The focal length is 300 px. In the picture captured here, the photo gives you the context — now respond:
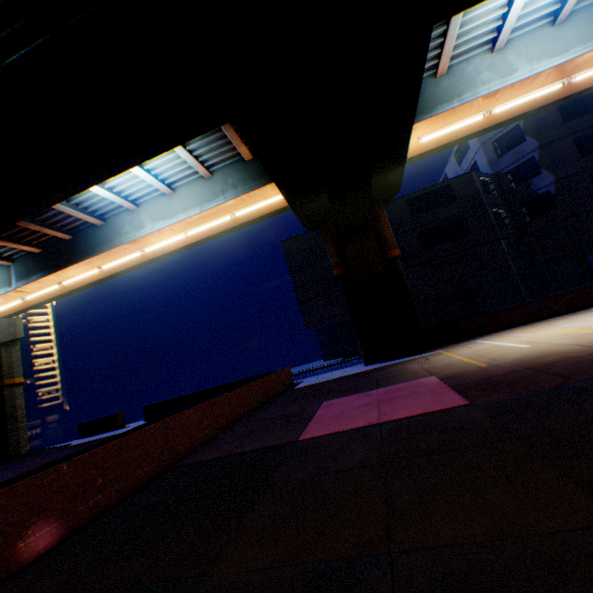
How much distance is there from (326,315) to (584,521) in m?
23.8

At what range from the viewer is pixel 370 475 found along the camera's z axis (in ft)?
10.9

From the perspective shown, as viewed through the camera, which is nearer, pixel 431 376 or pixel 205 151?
pixel 431 376

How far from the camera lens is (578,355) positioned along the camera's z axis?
5.77m

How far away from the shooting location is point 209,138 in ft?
32.9

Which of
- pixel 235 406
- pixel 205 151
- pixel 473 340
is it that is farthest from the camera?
pixel 473 340

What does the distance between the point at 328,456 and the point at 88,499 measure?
3601 millimetres

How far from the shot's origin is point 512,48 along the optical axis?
9.38 m

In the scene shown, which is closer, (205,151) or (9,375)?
(205,151)

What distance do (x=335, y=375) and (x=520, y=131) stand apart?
26.4 m

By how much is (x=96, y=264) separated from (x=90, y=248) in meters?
0.91

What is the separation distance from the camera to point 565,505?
210cm

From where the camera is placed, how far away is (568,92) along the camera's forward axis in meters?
10.5

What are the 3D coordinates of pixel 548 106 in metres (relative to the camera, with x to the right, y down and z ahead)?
(11.74, -8.86, 13.79)

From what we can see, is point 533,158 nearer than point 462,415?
No

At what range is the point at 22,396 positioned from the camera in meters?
20.5

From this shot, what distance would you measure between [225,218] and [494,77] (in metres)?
10.4

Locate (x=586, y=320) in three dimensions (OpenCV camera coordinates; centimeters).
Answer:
(930, 76, 952)

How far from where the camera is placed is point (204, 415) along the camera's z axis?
7.57 metres

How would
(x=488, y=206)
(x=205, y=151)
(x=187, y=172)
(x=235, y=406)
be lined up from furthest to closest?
(x=488, y=206)
(x=187, y=172)
(x=205, y=151)
(x=235, y=406)

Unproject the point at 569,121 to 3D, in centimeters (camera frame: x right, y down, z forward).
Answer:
(2097, -1342, 2278)

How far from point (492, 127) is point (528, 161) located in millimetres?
14370

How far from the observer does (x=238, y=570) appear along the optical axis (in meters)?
2.38
